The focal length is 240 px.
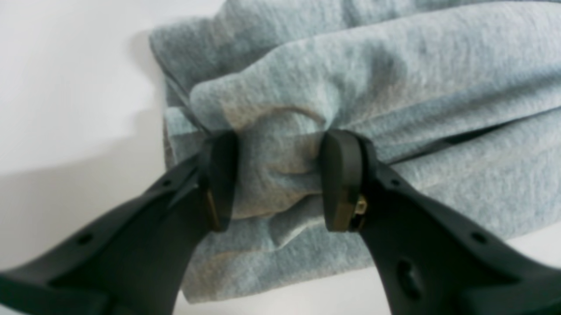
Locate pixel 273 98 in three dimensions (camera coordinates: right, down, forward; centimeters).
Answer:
(-0.5, -2.4, 9.4)

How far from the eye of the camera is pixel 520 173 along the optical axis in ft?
0.404

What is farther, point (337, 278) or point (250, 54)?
point (337, 278)

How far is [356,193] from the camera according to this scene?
0.081 m

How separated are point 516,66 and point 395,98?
52mm

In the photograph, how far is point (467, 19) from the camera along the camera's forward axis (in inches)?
3.64

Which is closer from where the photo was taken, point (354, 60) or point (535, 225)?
point (354, 60)

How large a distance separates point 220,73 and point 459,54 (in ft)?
0.320

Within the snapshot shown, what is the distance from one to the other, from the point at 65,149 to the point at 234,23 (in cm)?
10.6

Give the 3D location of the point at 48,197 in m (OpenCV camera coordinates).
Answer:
(-0.128, 0.020, 0.127)

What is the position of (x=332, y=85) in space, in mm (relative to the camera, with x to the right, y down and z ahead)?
(19, -31, 97)

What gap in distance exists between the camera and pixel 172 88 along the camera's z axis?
0.108 meters

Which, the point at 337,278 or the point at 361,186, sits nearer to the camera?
the point at 361,186

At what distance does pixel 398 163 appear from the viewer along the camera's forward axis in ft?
0.374

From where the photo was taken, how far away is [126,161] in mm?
122

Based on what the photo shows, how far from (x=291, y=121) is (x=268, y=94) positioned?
0.047 feet

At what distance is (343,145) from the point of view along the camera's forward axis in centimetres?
8.4

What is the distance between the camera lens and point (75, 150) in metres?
0.119

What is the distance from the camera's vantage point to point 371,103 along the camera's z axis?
10.2 cm

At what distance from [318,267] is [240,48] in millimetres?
118

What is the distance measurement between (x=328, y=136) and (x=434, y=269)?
0.055 meters
